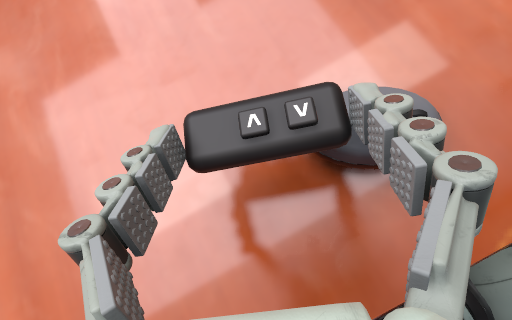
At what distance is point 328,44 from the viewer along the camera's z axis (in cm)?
24.8

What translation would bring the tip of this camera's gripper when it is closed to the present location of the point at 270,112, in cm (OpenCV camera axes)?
(0.5, -1.2, 0.7)

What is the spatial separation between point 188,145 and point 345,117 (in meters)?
0.087

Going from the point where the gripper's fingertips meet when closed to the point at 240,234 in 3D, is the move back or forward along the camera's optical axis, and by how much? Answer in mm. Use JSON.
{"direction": "forward", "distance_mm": 69}

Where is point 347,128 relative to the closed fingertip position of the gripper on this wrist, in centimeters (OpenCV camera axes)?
(4.5, -0.2, -0.1)

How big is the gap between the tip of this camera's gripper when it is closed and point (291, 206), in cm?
8.7

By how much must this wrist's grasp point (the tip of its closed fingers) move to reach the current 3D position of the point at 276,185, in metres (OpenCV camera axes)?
(0.013, 0.035, 0.074)

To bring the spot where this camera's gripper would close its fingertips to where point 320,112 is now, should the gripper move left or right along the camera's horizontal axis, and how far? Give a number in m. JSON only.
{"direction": "right", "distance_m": 0.031}

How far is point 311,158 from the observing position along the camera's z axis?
0.733 ft

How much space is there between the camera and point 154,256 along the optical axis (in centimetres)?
22.6

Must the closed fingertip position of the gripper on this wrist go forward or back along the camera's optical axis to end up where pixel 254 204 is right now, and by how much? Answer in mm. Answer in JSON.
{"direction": "forward", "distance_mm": 73}

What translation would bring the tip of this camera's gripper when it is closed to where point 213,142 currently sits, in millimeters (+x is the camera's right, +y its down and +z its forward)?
(-27, 5, 9)

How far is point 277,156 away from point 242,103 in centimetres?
3.6

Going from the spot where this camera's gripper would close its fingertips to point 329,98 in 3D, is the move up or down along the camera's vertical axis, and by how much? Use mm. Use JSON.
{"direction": "up", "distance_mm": 18}

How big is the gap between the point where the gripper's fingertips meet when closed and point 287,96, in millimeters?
27

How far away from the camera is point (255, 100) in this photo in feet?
0.528

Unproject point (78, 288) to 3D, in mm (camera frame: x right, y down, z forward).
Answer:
(-144, 104, 230)

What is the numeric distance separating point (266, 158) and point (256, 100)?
0.034 meters

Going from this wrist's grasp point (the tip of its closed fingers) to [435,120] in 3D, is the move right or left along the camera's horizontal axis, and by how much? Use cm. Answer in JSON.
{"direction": "right", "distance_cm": 6.0}

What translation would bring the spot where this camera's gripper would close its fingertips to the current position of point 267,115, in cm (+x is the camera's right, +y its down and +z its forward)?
(0.3, -1.0, 0.7)
